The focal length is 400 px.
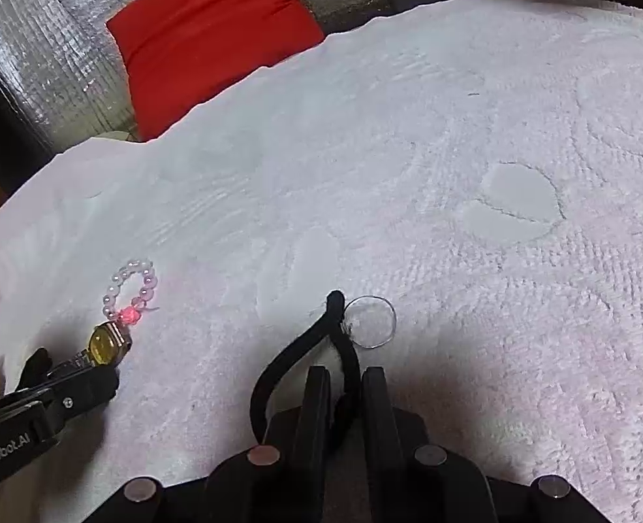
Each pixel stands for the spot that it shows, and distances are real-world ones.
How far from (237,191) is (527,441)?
0.740ft

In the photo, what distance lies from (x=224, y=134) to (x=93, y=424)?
29.0 cm

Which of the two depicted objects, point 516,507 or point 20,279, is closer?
point 516,507

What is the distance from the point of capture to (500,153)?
0.179 metres

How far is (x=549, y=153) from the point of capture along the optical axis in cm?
16.4

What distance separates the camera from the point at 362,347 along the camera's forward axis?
0.463ft

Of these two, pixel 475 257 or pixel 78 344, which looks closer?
pixel 475 257

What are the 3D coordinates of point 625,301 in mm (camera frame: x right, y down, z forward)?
(100, 13, 105)

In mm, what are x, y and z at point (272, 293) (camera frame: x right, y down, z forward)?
(-22, 14, 178)

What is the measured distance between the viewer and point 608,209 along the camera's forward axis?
0.425 ft

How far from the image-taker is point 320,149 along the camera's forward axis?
0.833ft

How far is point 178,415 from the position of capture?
15.4 cm

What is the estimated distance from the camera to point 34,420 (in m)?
0.104

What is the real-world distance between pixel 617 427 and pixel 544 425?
2.3 cm

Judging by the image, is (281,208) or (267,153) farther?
(267,153)

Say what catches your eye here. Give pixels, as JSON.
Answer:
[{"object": "clear ring", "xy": [370, 322]}]

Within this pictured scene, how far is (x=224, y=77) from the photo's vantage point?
0.658m

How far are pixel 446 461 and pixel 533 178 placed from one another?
135 mm
